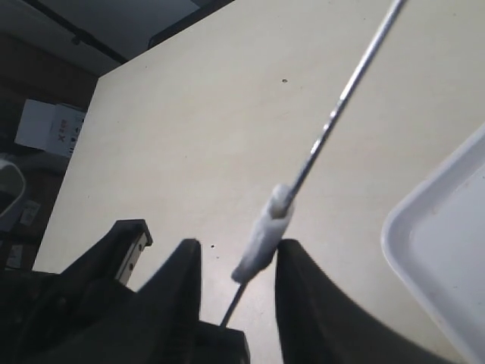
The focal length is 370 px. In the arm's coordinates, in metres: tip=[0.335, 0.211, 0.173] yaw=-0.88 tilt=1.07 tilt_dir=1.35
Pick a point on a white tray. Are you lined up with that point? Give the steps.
White tray: pixel (433, 231)
Going straight down, the gripper lands at: (454, 300)
Gap right in the image ≈ -0.006 m
Gap up in the image ≈ 0.045 m
Image right, in the arm's axes = (cos(yaw), sin(yaw)) = (cos(-0.88), sin(-0.88)) = (0.637, -0.771)
Image up, in the arm's axes = (-sin(yaw), cos(yaw)) = (0.771, 0.637)
Move = gap right * image right + gap up * image up = -0.006 * (0.637, -0.771) + 0.045 * (0.771, 0.637) = (0.031, 0.033) m
Target = tip + move = (0.335, 0.211) + (0.031, 0.033) = (0.366, 0.244) m
Length of the move = sqrt(0.031^2 + 0.033^2) = 0.045 m
Lined up (within 0.02 m)? 0.045 >= 0.02, so no
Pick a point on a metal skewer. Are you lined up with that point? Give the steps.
Metal skewer: pixel (392, 11)
Going straight down, the gripper lands at: (454, 300)
Gap right in the image ≈ -0.006 m
Gap up in the image ≈ 0.250 m
Image right, in the arm's axes = (cos(yaw), sin(yaw)) = (cos(-0.88), sin(-0.88)) = (0.637, -0.771)
Image up, in the arm's axes = (-sin(yaw), cos(yaw)) = (0.771, 0.637)
Move = gap right * image right + gap up * image up = -0.006 * (0.637, -0.771) + 0.250 * (0.771, 0.637) = (0.189, 0.164) m
Target = tip + move = (0.335, 0.211) + (0.189, 0.164) = (0.524, 0.375) m
Length of the move = sqrt(0.189^2 + 0.164^2) = 0.250 m
Lined up (within 0.02 m)? 0.250 >= 0.02, so no
